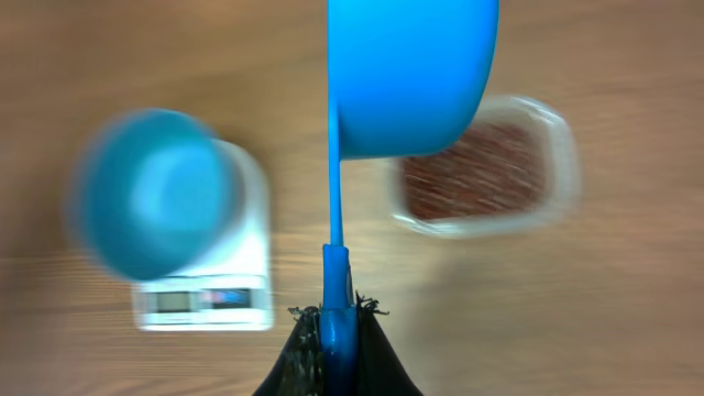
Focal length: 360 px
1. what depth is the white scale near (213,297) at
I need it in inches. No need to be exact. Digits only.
16
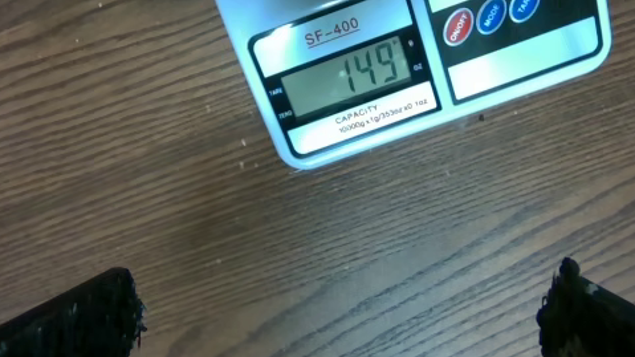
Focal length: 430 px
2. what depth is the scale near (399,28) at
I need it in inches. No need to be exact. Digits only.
7
